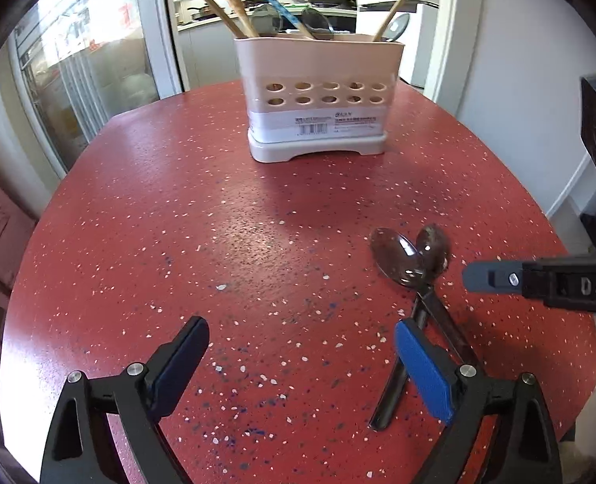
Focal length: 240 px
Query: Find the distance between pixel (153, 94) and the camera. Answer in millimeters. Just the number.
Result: 590
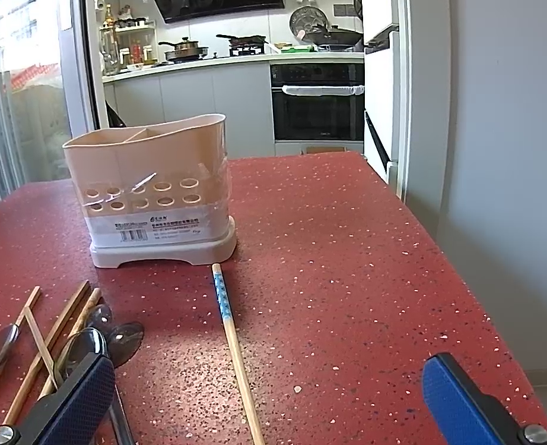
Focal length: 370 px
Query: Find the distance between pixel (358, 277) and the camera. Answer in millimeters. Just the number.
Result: 312
